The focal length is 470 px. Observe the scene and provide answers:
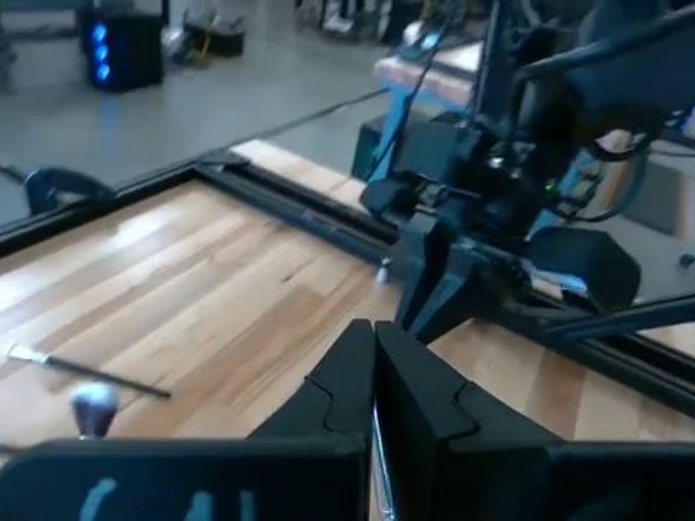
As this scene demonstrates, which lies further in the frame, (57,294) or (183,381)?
(57,294)

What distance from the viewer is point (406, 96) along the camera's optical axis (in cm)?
149.7

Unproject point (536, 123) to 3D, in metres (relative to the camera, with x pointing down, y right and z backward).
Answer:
(-0.082, 0.113, -0.284)

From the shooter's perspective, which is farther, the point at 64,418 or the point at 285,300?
the point at 285,300

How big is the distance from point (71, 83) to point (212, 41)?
126.9 cm

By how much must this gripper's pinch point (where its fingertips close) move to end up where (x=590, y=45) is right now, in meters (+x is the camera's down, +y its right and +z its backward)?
(-0.127, 0.113, -0.126)

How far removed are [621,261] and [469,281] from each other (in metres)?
0.081

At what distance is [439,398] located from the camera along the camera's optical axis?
69 mm

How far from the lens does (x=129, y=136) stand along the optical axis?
100.20 inches

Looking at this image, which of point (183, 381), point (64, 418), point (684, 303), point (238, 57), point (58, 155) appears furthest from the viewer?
point (238, 57)

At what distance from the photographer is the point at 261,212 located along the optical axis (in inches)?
24.03

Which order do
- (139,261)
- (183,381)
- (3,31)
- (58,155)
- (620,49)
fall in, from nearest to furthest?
(620,49), (183,381), (139,261), (58,155), (3,31)

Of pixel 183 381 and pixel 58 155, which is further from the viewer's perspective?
pixel 58 155

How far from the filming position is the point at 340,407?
6.5 cm

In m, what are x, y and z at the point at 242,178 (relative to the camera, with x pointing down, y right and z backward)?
(-0.112, -0.145, -0.643)

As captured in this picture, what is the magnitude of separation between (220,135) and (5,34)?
161.1 centimetres

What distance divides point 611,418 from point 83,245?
21.72 inches

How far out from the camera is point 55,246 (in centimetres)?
48.2

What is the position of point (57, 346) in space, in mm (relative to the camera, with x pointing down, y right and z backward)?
(72, -241, -380)

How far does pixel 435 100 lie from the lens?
1467mm

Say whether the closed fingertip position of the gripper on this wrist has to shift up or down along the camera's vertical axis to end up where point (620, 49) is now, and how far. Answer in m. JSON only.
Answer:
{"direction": "up", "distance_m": 0.121}

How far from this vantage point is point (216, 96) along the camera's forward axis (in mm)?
3257

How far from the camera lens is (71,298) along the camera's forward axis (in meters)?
0.427

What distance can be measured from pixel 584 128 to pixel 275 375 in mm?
293

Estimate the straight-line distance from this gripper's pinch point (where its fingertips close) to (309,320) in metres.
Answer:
0.358

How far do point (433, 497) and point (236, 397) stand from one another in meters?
0.336

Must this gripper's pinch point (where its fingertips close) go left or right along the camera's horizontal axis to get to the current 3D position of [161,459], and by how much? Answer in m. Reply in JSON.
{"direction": "left", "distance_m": 0.021}
